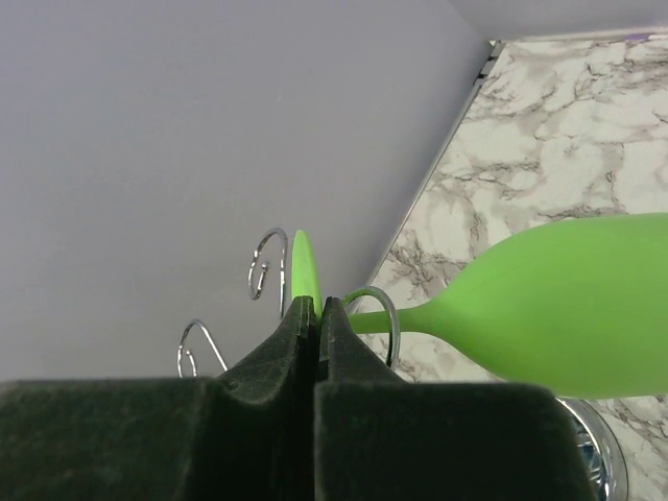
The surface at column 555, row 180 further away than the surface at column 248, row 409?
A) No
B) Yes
B) Yes
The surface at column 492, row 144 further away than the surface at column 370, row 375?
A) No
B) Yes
B) Yes
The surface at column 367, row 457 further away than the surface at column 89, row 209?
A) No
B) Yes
A) No
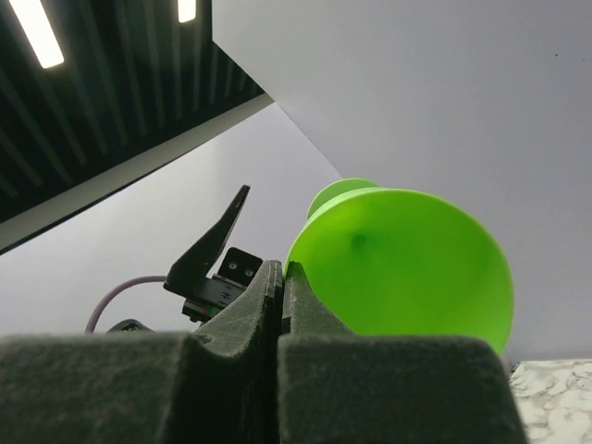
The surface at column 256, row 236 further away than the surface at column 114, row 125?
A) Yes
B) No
B) No
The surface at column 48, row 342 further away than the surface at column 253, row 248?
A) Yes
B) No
B) No
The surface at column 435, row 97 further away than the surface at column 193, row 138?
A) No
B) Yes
A) No
